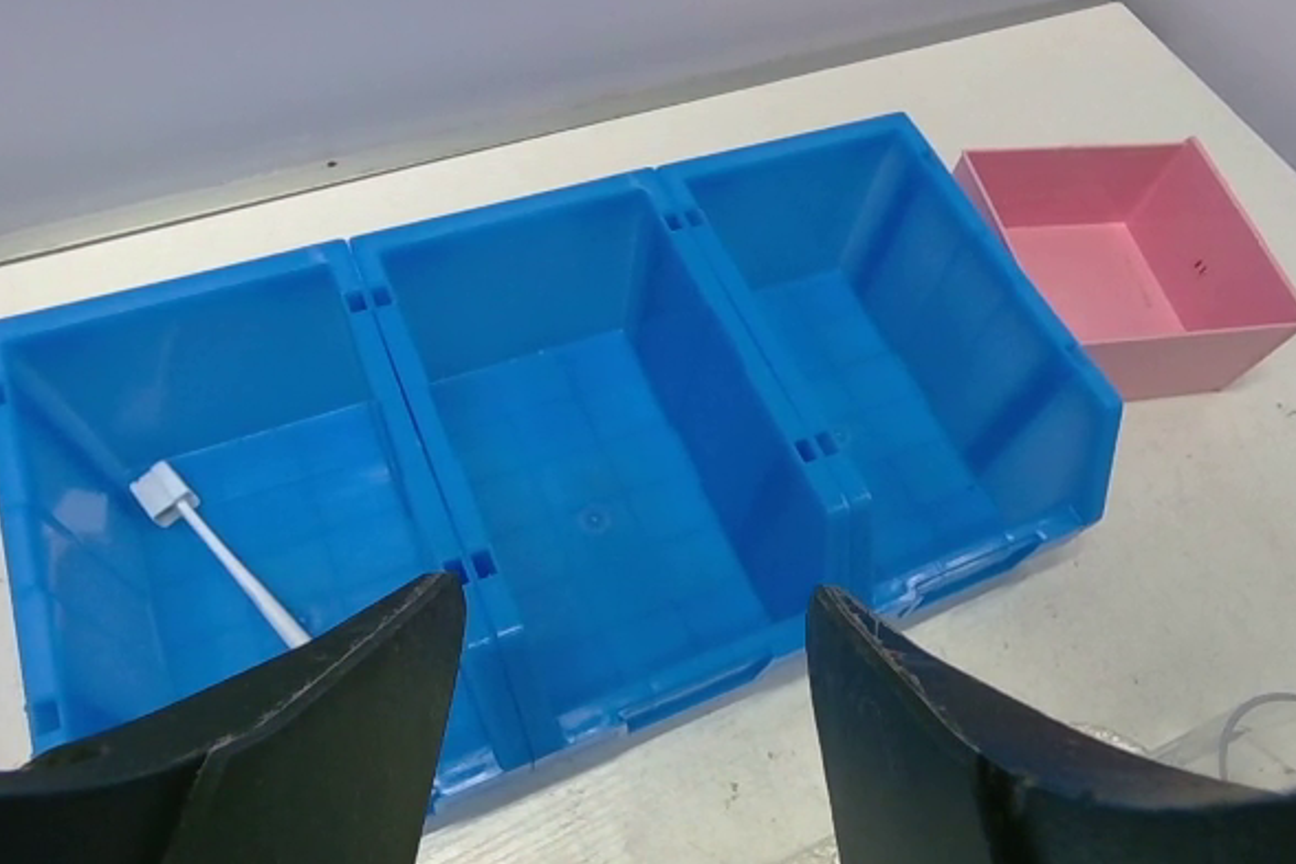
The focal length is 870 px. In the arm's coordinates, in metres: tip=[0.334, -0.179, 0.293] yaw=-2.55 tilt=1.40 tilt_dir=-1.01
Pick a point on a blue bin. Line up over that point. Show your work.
Blue bin: at (599, 469)
Spot straight below the gripper: (573, 834)
Offset right in the picture ≈ 0.003 m
Offset up in the picture ≈ 0.187 m
Picture right, in the arm's axes = (cos(yaw), sin(yaw)) = (cos(-2.55), sin(-2.55)) = (-0.830, -0.558)
Picture up, in the arm's axes = (-sin(yaw), cos(yaw)) = (0.558, -0.830)
Move = offset right × picture right + offset up × picture up = 0.003 × (-0.830, -0.558) + 0.187 × (0.558, -0.830) = (0.102, -0.157) m
Goal = tip + move = (0.334, -0.179) + (0.102, -0.157) = (0.436, -0.336) m
Length of the move = √(0.102² + (-0.157)²) = 0.187 m
Lined up before the move (within 0.02 m)? 0.187 ≥ 0.02, so no
